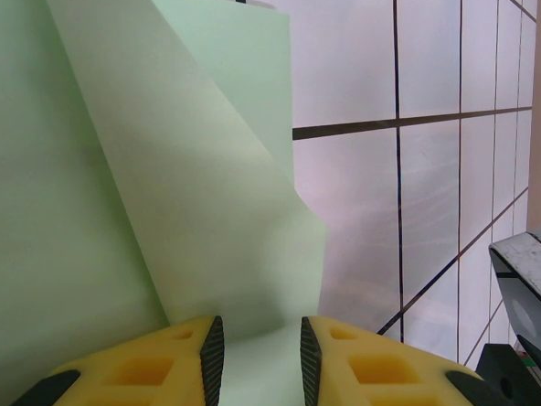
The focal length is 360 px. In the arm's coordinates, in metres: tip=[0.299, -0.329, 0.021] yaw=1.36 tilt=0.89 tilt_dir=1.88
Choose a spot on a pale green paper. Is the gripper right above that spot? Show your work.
Pale green paper: at (232, 244)
Where the gripper would land: (229, 319)
Error right in the picture ≈ 0.000 m
Error up in the picture ≈ 0.021 m
Picture right, in the arm's axes = (cos(yaw), sin(yaw)) = (cos(1.36), sin(1.36)) = (0.209, 0.978)
Picture up, in the arm's axes = (-sin(yaw), cos(yaw)) = (-0.978, 0.209)
Move = error right × picture right + error up × picture up = 0.000 × (0.209, 0.978) + 0.021 × (-0.978, 0.209) = (-0.021, 0.004) m
Target = tip + move = (0.299, -0.329) + (-0.021, 0.004) = (0.278, -0.325) m
Distance to move = √((-0.021)² + 0.004²) = 0.021 m
Lined up (within 0.02 m)? 0.021 ≥ 0.02, so no
